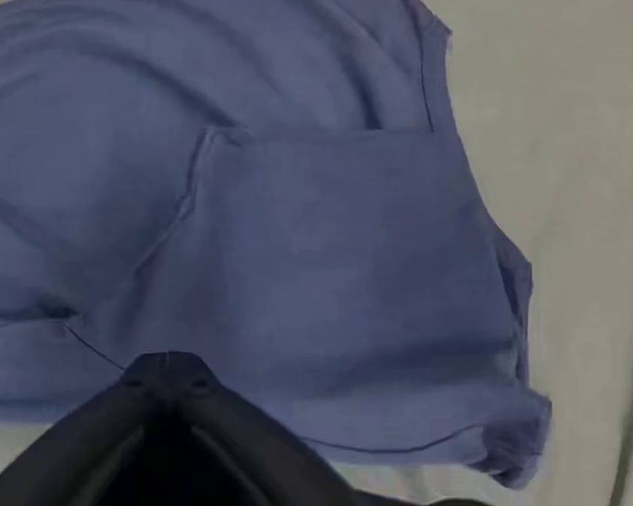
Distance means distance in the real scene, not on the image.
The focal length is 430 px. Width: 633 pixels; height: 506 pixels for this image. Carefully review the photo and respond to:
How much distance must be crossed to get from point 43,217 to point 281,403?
189mm

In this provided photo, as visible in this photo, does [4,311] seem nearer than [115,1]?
Yes

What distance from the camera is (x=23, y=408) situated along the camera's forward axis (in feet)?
0.615

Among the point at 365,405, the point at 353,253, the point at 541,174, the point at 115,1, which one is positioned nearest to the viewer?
the point at 365,405

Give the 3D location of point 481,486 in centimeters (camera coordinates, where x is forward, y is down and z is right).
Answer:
(19.0, 11.3, 8.8)

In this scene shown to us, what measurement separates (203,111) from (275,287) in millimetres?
136

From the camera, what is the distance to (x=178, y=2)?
0.331 m

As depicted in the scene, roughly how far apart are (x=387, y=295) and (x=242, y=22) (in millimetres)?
245

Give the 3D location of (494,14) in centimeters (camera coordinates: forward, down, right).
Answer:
(32.5, -19.0, 16.9)

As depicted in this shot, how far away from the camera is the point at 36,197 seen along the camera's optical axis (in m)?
0.246

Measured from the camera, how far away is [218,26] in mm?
314

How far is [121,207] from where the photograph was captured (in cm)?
24.4

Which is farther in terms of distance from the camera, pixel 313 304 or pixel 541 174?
pixel 541 174

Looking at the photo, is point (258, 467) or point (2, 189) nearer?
point (258, 467)

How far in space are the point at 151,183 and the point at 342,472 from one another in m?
0.197

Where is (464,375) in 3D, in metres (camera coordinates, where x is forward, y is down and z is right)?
(0.210, 0.061, 0.076)

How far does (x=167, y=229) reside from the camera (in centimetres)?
23.8

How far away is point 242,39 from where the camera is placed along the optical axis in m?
0.306

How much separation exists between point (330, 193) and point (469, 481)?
0.564 feet

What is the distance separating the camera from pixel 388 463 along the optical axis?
0.195m

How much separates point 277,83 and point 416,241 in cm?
14.5

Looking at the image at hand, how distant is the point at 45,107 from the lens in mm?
281

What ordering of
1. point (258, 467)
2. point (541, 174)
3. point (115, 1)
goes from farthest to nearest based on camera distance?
point (115, 1), point (541, 174), point (258, 467)
